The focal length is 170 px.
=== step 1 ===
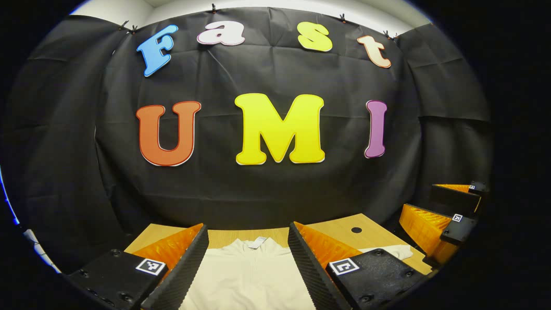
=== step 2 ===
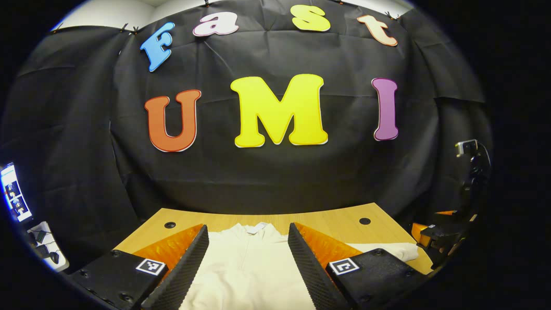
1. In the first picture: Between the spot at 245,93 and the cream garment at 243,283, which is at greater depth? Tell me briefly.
The spot at 245,93 is more distant.
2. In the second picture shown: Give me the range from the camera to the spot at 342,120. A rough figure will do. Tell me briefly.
Roughly 575 millimeters.
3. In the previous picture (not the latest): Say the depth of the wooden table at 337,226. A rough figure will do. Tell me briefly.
I'd say 663 millimeters.
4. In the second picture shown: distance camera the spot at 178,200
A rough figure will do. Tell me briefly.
Approximately 658 millimeters.
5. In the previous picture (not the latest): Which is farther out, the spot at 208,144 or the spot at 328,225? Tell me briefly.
That would be the spot at 328,225.
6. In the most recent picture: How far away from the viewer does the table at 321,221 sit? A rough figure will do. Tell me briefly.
Somewhere near 606 millimeters.
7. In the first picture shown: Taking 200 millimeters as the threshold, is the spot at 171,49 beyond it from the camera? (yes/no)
yes
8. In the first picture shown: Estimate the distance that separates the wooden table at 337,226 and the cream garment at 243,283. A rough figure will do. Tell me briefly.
That's roughly 499 millimeters.
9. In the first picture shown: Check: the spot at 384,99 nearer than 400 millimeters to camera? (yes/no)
no
